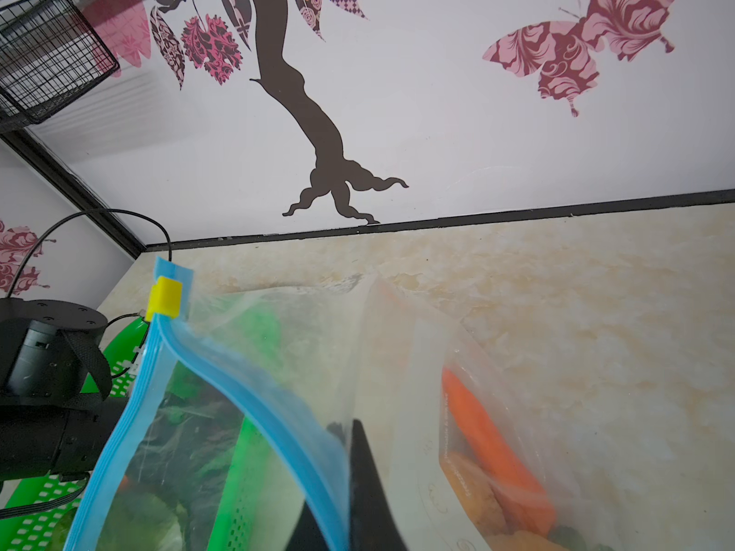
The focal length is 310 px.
The z-distance from the camera to the point at x=574, y=350 is 14 inches.
Along the camera's viewing axis, the point at x=687, y=145 is 16 inches out.
Of the point at x=395, y=294 and the point at x=415, y=227, the one with the larger depth is the point at x=415, y=227.
In camera coordinates, the point at x=651, y=448 has a depth of 11 inches.
The estimated distance from the point at x=438, y=319 to the point at x=415, y=227 is 8 inches.
The distance between the camera and the point at x=681, y=308 comes out to 13 inches.
